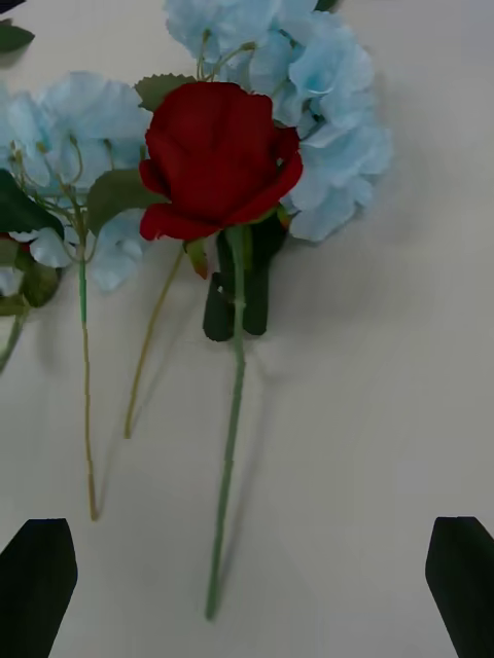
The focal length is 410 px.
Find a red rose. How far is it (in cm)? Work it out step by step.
Location: (213, 156)
Edge pixels: (221, 82), (221, 229)
Apparent size = 229 - 82 = 147 px
Physical size ≈ 6.5 cm
Distance from the camera = focal length · physical size / apparent size = 410 · 6.5 / 147 = 18.1 cm
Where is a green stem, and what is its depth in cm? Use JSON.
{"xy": [236, 236], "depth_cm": 22.5}
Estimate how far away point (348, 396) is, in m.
0.233
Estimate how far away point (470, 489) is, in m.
0.199
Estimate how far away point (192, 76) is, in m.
0.306
